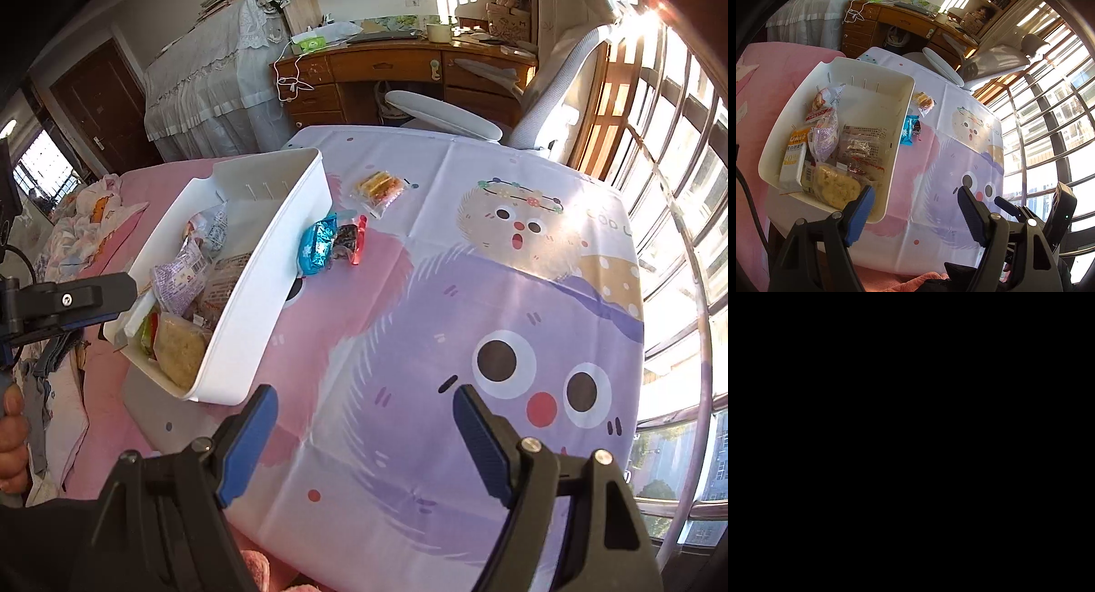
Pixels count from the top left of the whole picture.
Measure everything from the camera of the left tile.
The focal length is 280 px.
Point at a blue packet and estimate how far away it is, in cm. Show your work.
Location: (318, 248)
Endpoints: (300, 240), (332, 249)
Span in the image = sqrt((332 - 300)^2 + (249 - 240)^2) = 33 px
Actual span: about 3.7 cm
Distance = focal length * actual span / span in the image = 280 * 3.7 / 33 = 31.4 cm
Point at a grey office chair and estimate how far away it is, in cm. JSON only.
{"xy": [445, 118], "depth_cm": 40.1}
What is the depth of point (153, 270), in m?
0.255
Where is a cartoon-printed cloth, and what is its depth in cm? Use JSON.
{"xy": [453, 319], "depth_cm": 26.8}
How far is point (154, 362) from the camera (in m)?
0.281
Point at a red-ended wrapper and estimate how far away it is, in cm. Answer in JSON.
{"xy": [351, 240], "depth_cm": 31.1}
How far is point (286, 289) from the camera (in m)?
0.303
